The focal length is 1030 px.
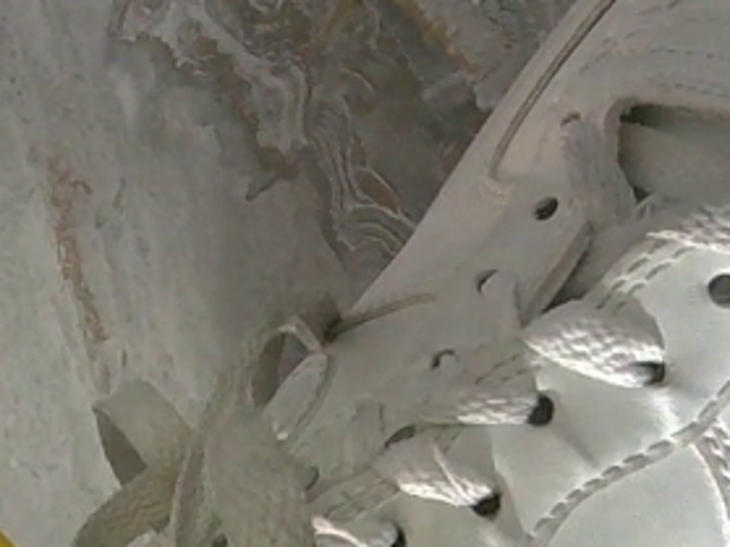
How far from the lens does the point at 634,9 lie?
0.156m

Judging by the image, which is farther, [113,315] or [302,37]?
[113,315]

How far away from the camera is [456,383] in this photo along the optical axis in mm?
132

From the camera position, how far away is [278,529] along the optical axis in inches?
4.96

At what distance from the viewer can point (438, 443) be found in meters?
0.127

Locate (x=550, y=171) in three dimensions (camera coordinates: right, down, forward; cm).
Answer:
(2.6, -1.5, 15.1)

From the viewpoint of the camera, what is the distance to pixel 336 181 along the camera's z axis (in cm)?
25.9

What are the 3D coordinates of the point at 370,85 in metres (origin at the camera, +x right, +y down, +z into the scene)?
(0.001, -0.047, 0.258)

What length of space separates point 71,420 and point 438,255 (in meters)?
0.179

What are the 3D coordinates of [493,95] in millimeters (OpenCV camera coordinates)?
(28, -40, 236)

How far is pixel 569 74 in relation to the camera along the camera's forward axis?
0.161 meters

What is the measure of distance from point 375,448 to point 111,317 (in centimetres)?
18.8

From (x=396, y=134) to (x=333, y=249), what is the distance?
3.2cm

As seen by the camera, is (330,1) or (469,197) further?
(330,1)

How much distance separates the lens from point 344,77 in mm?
264

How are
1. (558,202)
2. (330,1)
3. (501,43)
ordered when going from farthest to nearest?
(330,1)
(501,43)
(558,202)

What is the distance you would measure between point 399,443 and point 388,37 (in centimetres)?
15.1

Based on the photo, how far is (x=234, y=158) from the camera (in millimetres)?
283

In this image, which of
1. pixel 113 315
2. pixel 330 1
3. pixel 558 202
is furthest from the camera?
pixel 113 315

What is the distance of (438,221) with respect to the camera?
0.176 metres

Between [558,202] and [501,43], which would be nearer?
[558,202]

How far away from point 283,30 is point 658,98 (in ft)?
0.529

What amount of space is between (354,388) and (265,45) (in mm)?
162
